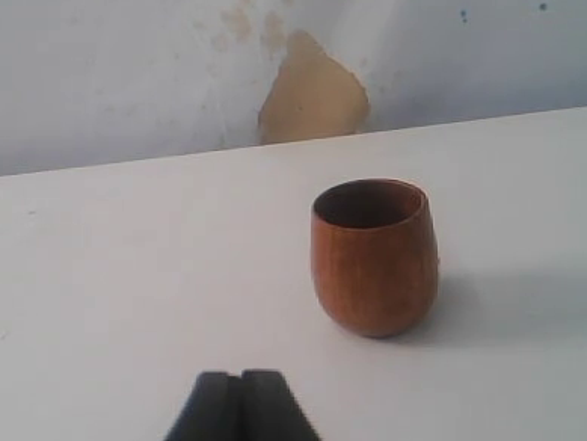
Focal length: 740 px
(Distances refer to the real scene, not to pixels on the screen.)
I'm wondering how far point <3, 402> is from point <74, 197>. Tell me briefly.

Looks like 30.3 cm.

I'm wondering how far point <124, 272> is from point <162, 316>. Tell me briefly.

Looks like 7.6 cm.

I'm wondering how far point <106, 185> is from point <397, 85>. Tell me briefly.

Looks like 30.9 cm.

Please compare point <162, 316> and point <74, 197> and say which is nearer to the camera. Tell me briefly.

Point <162, 316> is closest.

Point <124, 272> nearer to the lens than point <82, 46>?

yes

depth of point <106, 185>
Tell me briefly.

Looks like 71.9 cm.

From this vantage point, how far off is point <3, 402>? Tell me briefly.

Estimated at 42.6 cm.

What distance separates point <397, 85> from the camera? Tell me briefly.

I'd say 76.3 cm.

